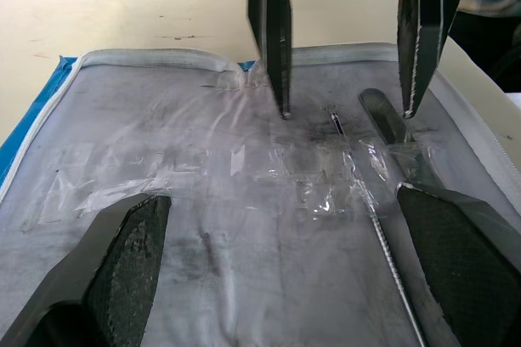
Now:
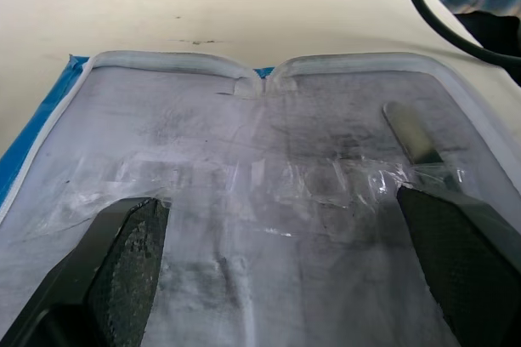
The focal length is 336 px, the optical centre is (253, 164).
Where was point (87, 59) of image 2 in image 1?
[75, 59]
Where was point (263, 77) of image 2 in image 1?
[246, 70]
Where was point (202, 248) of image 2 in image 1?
[186, 226]
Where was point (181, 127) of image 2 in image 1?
[167, 117]
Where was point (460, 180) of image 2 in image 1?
[430, 157]
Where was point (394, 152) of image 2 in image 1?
[370, 135]
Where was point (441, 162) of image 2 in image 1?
[413, 141]
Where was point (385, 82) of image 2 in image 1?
[362, 71]
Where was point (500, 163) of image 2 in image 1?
[468, 141]
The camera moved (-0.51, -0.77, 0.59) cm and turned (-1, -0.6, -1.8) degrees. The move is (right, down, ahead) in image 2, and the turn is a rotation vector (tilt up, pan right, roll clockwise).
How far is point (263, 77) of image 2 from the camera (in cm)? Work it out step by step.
Same point in image 1: (246, 70)
Lens distortion: small
Without the rotation = (246, 70) rotated by (1, 0.6, 1.8) degrees = (253, 64)
Shift in y = 64 − 77 = -13 px
Pixels from centre = 64 − 164 = -100 px
Depth = (focal length × move down − pixels from centre × move ahead) / shift = (336 × (-0.77) − (-100) × 0.59) / (-13) = (-258.72 − (-59)) / (-13) = -199.72 / (-13) = 15.4 cm
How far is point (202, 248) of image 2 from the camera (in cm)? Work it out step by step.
Same point in image 1: (186, 226)
Lens distortion: small
Without the rotation = (186, 226) rotated by (1, 0.6, 1.8) degrees = (188, 218)
Shift in y = 218 − 248 = -30 px
Pixels from centre = 218 − 164 = 54 px
Depth = (focal length × move down − pixels from centre × move ahead) / shift = (336 × (-0.77) − 54 × 0.59) / (-30) = (-258.72 − 31.86) / (-30) = -290.58 / (-30) = 9.7 cm
